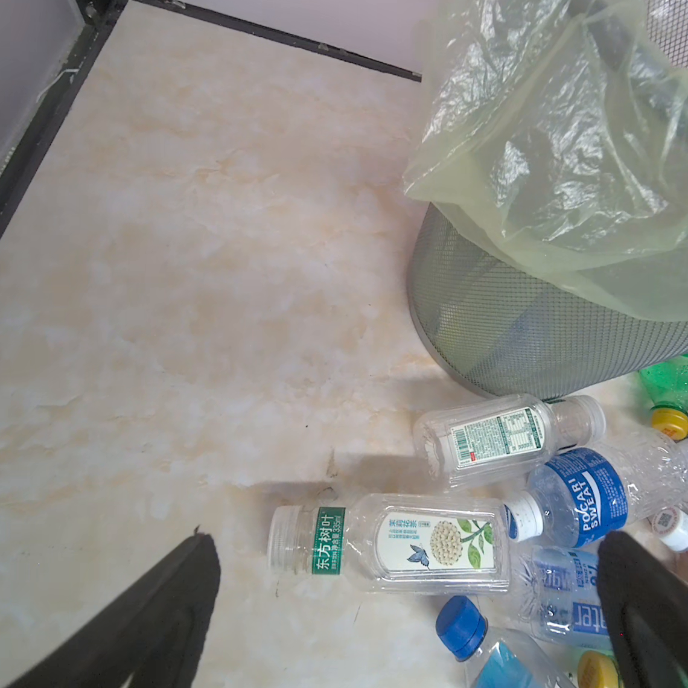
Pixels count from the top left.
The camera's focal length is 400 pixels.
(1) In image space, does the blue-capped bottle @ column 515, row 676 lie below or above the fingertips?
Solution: Below
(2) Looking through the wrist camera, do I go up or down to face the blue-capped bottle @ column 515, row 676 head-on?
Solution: Down
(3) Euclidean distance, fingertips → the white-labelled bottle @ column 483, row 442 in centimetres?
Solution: 22 centimetres
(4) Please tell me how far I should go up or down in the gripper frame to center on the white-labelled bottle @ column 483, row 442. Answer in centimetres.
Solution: Down 12 centimetres
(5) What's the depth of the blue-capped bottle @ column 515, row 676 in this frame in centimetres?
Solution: 26 centimetres
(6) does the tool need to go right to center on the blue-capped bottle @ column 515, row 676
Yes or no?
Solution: Yes
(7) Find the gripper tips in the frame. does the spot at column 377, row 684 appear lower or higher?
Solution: Lower
